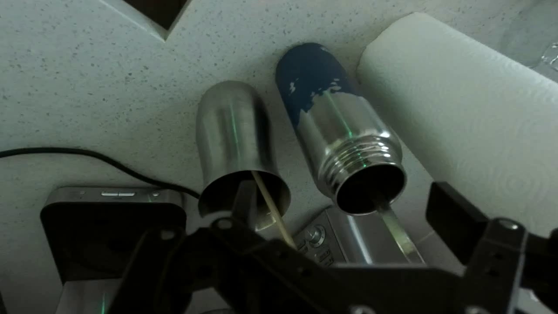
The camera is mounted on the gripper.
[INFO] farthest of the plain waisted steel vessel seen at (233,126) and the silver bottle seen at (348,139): the plain waisted steel vessel
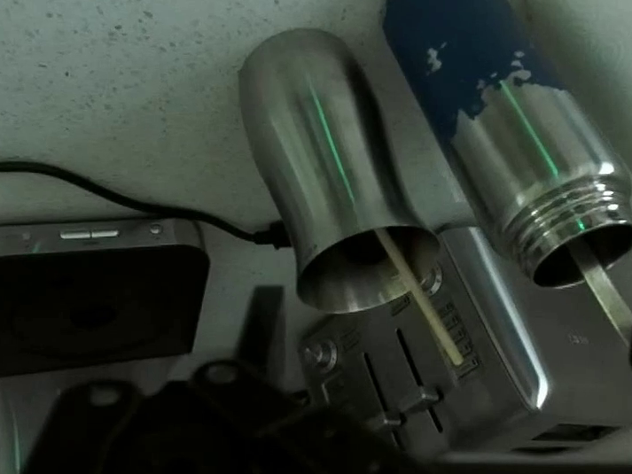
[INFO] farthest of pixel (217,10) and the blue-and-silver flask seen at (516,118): pixel (217,10)
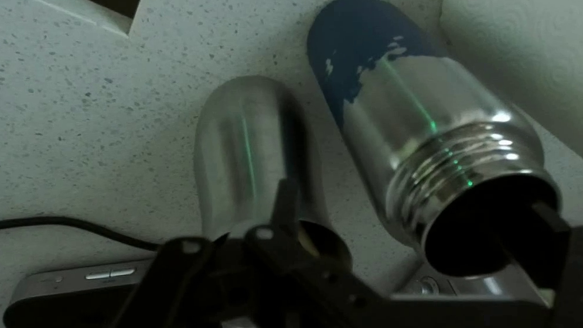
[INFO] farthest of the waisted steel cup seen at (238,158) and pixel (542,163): the waisted steel cup seen at (238,158)
